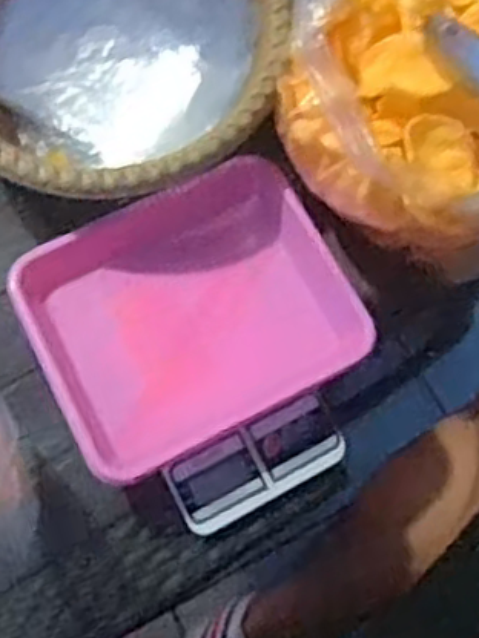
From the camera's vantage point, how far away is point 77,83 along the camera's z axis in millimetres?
757

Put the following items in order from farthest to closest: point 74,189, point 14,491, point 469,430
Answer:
1. point 469,430
2. point 14,491
3. point 74,189

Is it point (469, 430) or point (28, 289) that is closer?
point (28, 289)

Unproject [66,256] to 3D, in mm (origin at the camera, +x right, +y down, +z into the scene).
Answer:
(-129, -46, 692)

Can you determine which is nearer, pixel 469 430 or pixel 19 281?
pixel 19 281

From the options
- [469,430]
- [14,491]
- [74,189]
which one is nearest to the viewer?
[74,189]

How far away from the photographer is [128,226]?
2.319ft

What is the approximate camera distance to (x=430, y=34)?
2.035ft

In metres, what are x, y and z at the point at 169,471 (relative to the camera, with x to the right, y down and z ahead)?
(-0.051, 0.109, 0.699)

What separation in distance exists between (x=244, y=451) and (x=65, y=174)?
24.3cm

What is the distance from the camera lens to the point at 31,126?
76.9cm

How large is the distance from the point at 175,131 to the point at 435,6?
0.744ft

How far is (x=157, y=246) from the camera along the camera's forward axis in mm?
714

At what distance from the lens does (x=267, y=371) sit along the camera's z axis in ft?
2.35

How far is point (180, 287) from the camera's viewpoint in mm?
716

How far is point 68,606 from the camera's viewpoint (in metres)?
0.69

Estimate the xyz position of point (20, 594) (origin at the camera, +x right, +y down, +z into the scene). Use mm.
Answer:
(-155, 191, 685)

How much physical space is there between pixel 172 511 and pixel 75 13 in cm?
40.7

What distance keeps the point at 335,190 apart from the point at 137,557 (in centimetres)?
30.2

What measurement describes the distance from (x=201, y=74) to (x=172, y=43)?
0.04 metres

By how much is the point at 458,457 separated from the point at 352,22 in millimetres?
417

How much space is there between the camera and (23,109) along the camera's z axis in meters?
0.76

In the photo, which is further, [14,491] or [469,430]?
[469,430]
